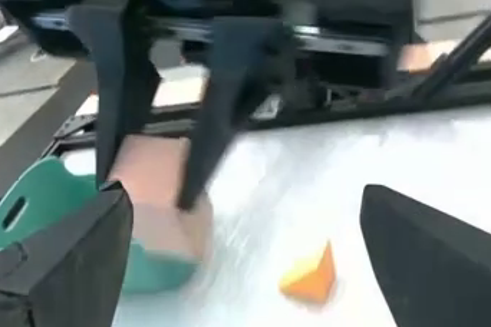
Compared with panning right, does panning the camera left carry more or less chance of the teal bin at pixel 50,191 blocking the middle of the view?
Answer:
More
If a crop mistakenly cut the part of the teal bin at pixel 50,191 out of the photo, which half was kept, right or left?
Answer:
Right
